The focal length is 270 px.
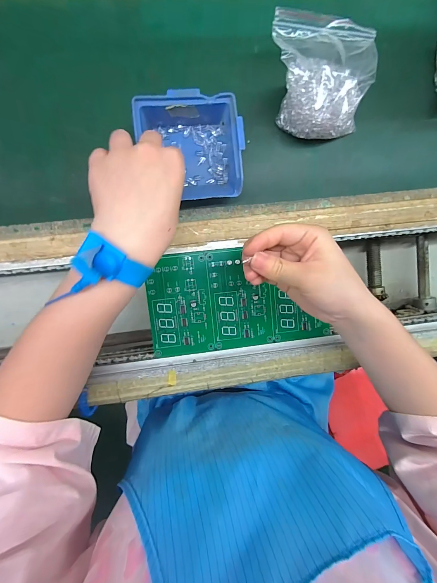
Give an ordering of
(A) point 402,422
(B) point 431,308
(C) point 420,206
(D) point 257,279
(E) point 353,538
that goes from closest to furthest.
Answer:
(E) point 353,538 → (D) point 257,279 → (A) point 402,422 → (C) point 420,206 → (B) point 431,308

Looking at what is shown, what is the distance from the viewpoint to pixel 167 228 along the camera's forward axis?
0.695 ft

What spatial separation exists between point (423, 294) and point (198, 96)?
0.439m

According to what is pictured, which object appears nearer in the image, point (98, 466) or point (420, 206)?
point (420, 206)

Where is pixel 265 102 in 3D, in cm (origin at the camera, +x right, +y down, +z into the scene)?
(5.4, -21.6, 30.5)

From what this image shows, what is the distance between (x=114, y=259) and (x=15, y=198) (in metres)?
0.205

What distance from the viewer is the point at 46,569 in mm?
175

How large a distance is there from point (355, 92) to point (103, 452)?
0.616 metres

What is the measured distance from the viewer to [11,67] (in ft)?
0.914

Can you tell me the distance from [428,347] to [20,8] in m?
0.606

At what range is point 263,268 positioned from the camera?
236 millimetres

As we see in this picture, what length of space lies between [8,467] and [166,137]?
0.333 meters

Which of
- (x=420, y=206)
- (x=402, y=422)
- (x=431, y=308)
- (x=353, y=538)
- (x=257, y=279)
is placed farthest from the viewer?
(x=431, y=308)

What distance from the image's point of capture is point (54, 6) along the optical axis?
0.900ft

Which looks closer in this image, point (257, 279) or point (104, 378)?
point (257, 279)

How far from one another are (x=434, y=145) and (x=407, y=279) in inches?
8.64

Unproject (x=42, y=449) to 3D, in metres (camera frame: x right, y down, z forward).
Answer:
(-0.143, 0.129, 0.218)

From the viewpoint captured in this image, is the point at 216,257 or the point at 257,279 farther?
the point at 216,257

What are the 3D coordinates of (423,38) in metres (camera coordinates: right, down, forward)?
(0.233, -0.287, 0.304)

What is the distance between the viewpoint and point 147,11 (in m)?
0.288

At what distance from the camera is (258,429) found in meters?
0.276

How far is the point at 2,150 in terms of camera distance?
292 mm

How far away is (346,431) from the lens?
66.4cm
